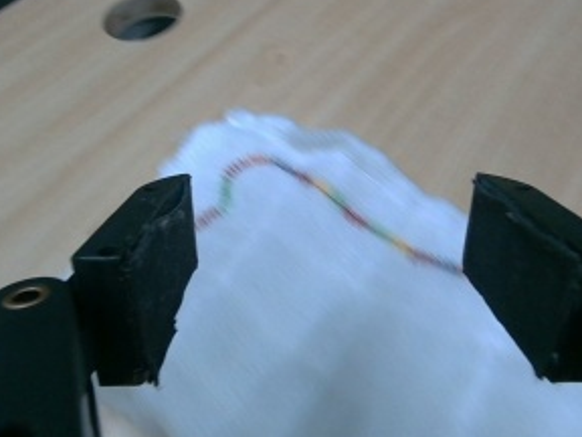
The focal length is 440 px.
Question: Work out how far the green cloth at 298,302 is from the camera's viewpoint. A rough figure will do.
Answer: I can't answer that: there isn't a green cloth in the photo.

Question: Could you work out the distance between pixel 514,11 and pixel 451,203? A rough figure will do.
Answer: 150 millimetres.

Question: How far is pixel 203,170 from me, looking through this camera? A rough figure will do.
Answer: 205 millimetres.

